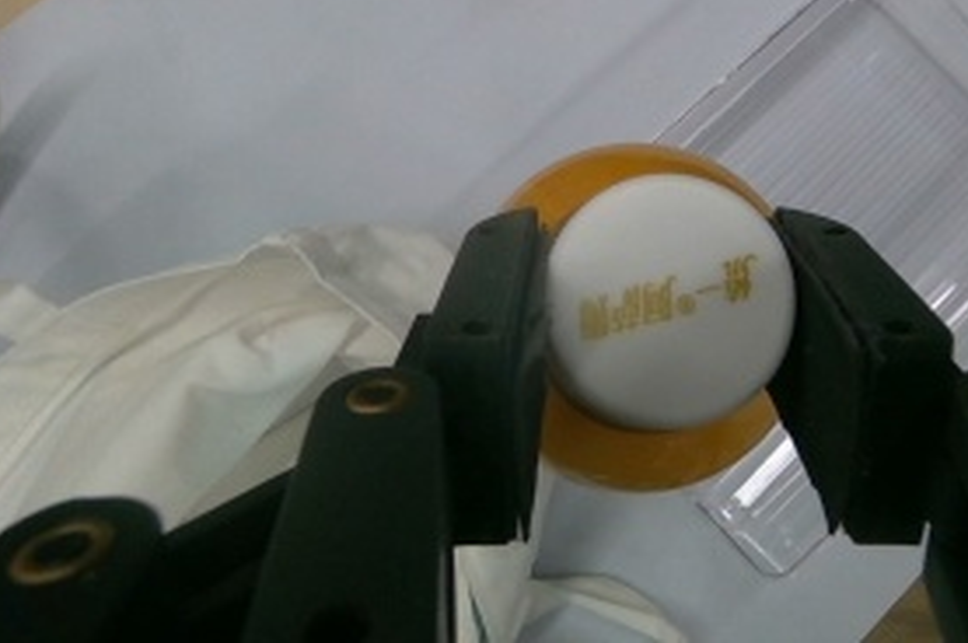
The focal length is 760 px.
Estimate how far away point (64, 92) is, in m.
0.37
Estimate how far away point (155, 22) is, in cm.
37.6
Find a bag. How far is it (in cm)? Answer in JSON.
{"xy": [145, 400], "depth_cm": 27.1}
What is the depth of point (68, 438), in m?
0.29
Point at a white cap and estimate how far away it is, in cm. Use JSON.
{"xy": [669, 267], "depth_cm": 9.1}
